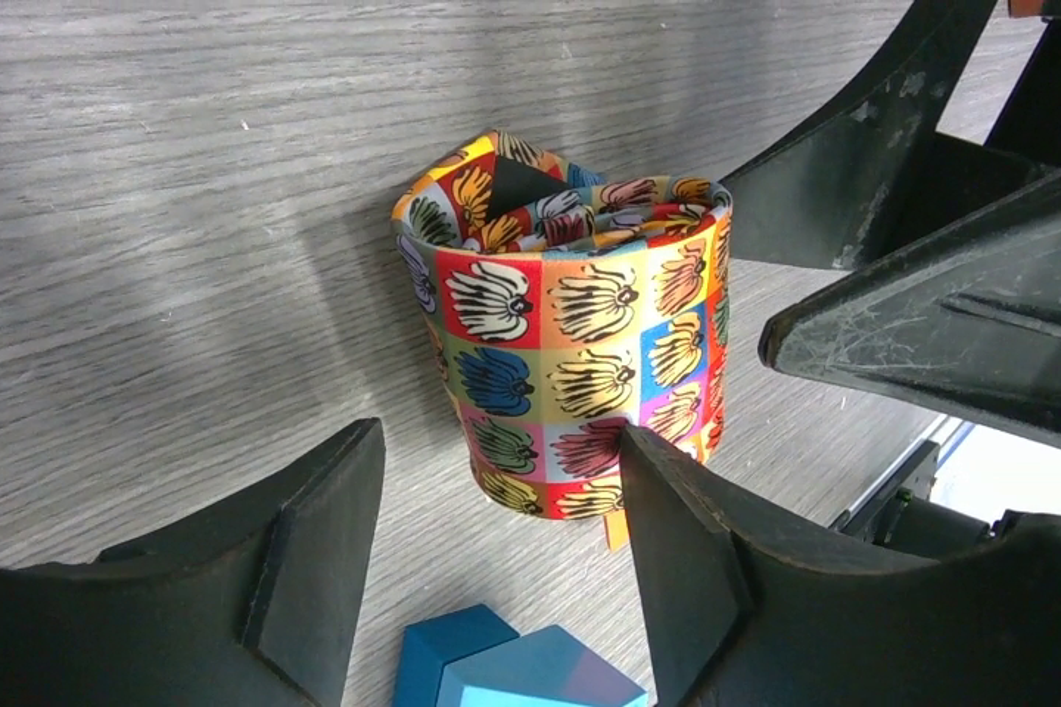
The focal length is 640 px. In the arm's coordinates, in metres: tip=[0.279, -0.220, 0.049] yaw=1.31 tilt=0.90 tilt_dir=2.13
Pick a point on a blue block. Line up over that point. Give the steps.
Blue block: at (451, 637)
Where the gripper would land: (496, 432)
Error right in the picture: about 0.006 m (measured in the arm's xy plane; from this camera angle, the point appears left of the landing spot)
Error up in the picture: about -0.078 m
Picture right, in the arm's axes = (cos(yaw), sin(yaw)) = (cos(1.31), sin(1.31)) = (0.258, 0.966)
Picture up, in the arm's axes = (-sin(yaw), cos(yaw)) = (-0.966, 0.258)
Move = error right * picture right + error up * picture up = 0.006 * (0.258, 0.966) + (-0.078) * (-0.966, 0.258) = (0.077, -0.014) m
Target = tip + move = (0.279, -0.220) + (0.077, -0.014) = (0.356, -0.234) m
Length of the move = sqrt(0.077^2 + (-0.014)^2) = 0.078 m
Lined up before moving (within 0.02 m)? 0.078 >= 0.02, so no
